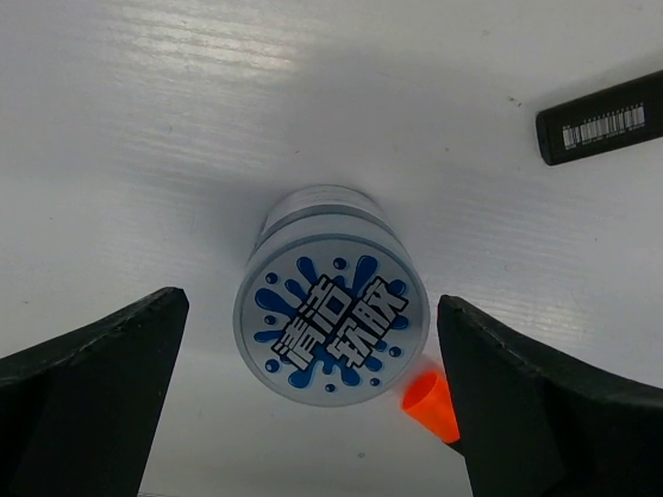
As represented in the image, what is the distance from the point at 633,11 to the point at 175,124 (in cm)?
19.2

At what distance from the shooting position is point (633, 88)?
0.187 m

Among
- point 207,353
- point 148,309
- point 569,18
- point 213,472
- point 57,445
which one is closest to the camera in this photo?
point 57,445

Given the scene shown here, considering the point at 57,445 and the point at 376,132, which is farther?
the point at 376,132

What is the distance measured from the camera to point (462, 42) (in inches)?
7.41

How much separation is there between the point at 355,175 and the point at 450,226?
5.0 cm

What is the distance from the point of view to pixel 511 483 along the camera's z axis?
0.294 feet

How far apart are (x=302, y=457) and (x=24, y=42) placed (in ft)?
0.759

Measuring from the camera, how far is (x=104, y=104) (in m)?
0.189

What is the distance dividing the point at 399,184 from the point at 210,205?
3.28 inches

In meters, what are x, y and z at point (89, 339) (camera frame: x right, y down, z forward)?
(-0.052, 0.019, 0.099)

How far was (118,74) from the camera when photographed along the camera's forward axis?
0.609 ft

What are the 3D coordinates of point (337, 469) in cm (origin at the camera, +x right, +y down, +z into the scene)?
(0.3, 12.1, 25.5)

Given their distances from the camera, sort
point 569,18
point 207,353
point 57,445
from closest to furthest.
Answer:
point 57,445 < point 569,18 < point 207,353

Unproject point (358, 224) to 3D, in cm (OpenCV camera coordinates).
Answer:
(0.9, -0.8, 15.1)

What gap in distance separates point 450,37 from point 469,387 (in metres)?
0.140

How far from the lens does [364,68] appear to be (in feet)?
0.622

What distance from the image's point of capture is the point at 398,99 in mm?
194

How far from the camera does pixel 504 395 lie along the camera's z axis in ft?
0.307

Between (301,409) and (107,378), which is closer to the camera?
(107,378)

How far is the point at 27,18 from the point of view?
178 mm

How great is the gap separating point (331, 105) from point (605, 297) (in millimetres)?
162

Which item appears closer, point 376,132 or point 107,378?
point 107,378
